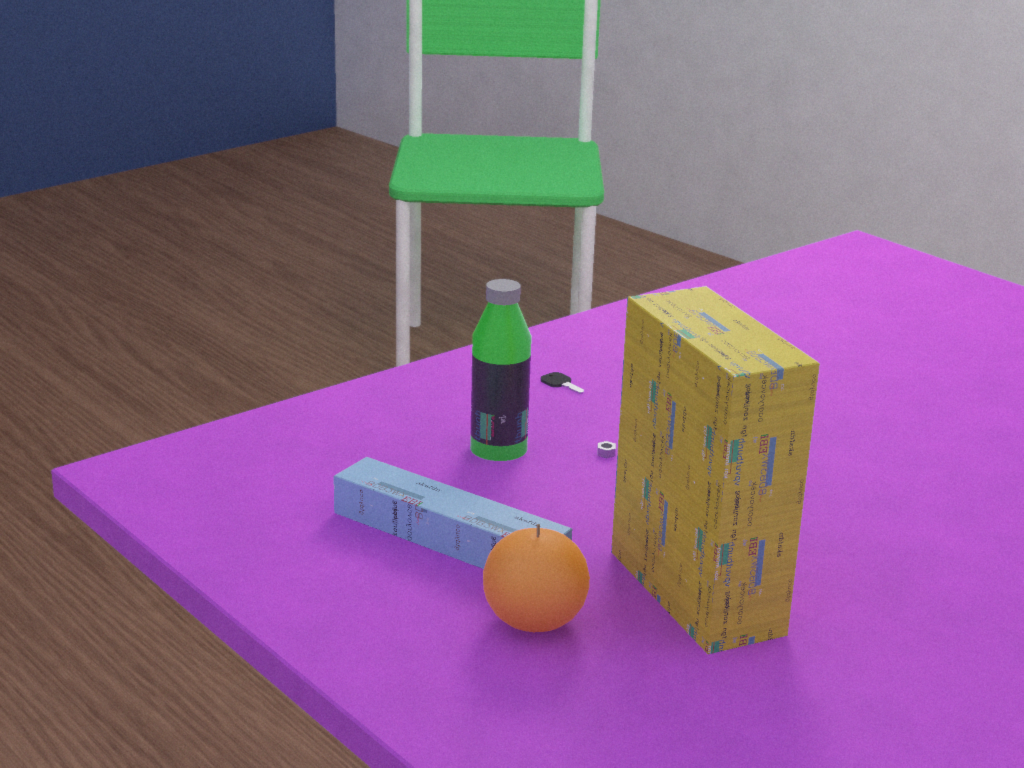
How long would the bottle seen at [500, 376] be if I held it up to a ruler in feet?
0.5 feet
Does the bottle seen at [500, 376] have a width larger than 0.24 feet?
no
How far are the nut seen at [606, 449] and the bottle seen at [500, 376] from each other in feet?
0.4 feet
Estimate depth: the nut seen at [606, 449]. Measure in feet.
4.8 feet
